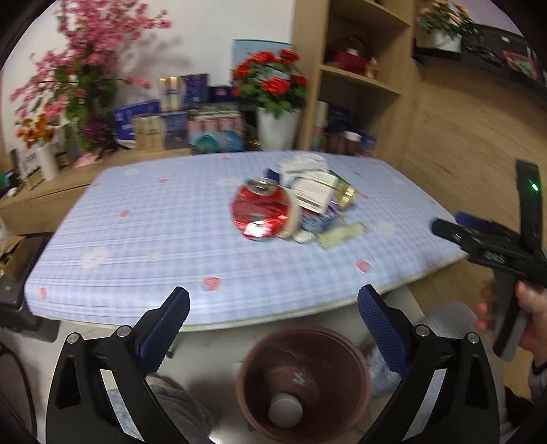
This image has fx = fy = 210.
Q1. Tell me the distance from the viewpoint to point (205, 109). Use m. Roughly is fine.
A1. 0.75 meters

Q2. How far apart are point (169, 129) and point (327, 102) in real space, point to point in m? Roughly is fine.
A2. 0.81 meters

Q3. Is point (169, 129) at less than 0.4 meters from the camera? (Y/N)
A3. N

Q4. How far does point (205, 109) sit from point (374, 199) in m? Roughly is fine.
A4. 0.73 meters

Q5. does point (327, 102) sit further than 2 meters away from the lens
(Y/N)
A5. N

Q6. Point (374, 199) vs point (229, 322), which is nearer the lens?
A6. Point (229, 322)

